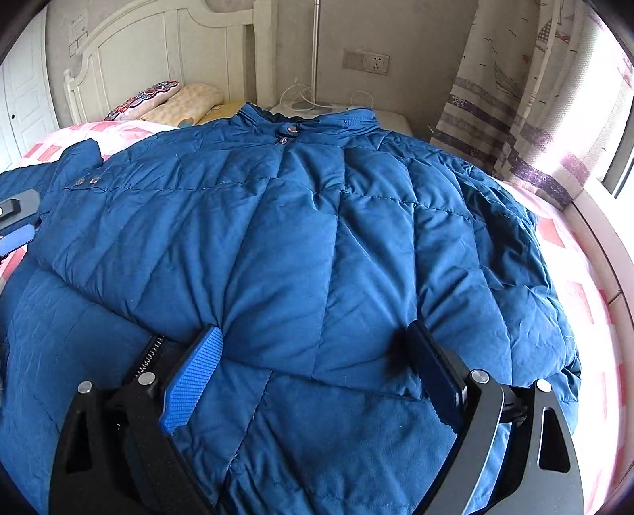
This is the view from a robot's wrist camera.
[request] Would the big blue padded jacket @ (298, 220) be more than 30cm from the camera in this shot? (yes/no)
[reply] No
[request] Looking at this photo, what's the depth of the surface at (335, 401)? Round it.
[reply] 9cm
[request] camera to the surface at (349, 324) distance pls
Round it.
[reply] 11cm
